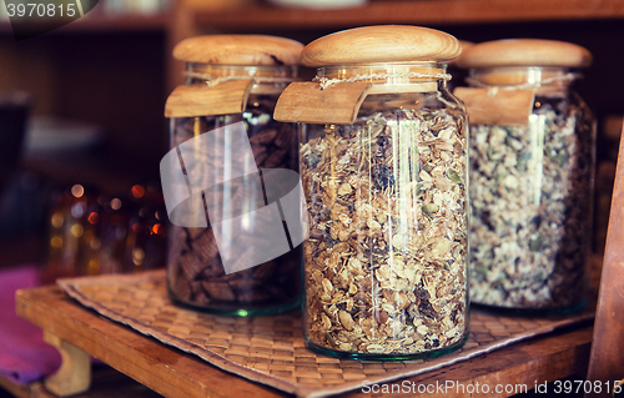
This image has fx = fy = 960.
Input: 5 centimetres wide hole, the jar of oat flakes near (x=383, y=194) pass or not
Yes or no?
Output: No
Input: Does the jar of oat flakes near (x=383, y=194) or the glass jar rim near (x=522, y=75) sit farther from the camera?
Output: glass jar rim
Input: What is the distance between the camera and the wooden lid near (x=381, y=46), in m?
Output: 0.621
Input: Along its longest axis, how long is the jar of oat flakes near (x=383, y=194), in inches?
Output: 8.6
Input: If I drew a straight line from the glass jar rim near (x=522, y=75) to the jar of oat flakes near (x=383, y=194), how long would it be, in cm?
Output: 18.1
